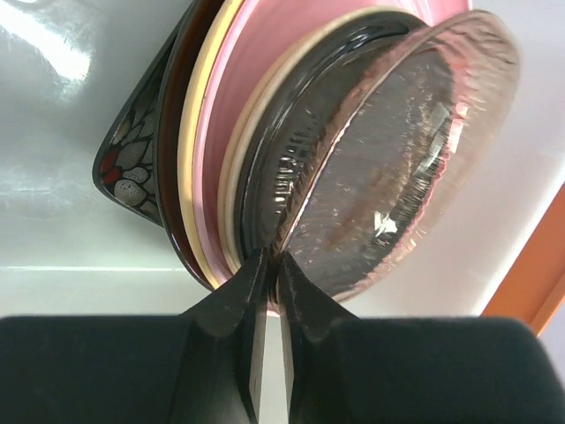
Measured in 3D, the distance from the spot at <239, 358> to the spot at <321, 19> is 131 mm.
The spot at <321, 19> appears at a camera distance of 139 mm.
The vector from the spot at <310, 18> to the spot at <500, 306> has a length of 355 mm.
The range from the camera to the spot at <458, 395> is 29 mm.
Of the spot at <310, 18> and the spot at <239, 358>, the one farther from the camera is the spot at <310, 18>.
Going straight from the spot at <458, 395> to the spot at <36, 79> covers 162 mm.
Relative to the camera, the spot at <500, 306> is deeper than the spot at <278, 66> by 231 mm.
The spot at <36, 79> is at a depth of 131 mm.
